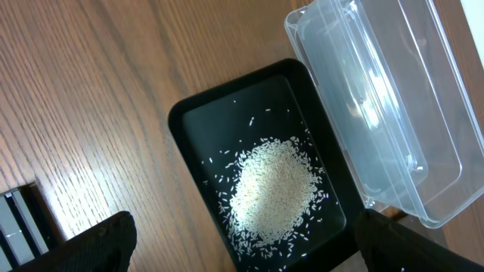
left or right to line up w/ the black tray at x=209, y=119?
Options: right | left
left
Determine if the end effector, advanced 50 centimetres along its pointing direction, would still be short of the black tray at x=209, y=119.
Options: No | Yes
No
